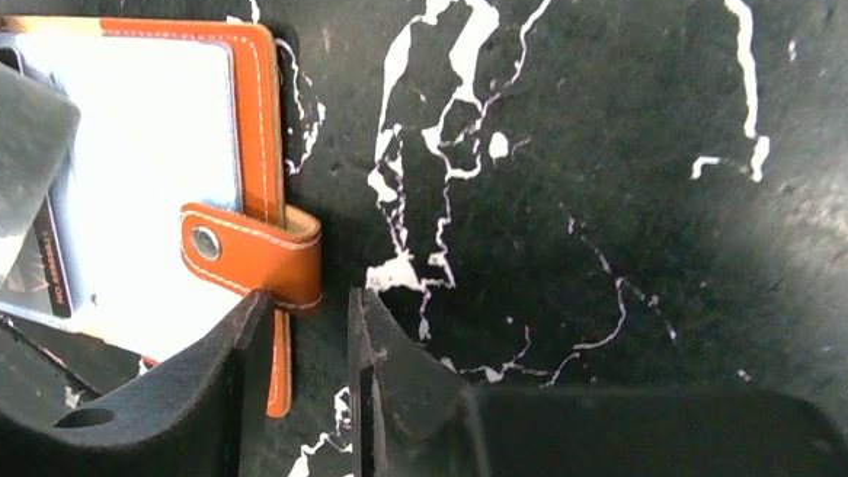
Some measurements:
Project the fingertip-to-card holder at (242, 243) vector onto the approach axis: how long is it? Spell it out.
eleven millimetres
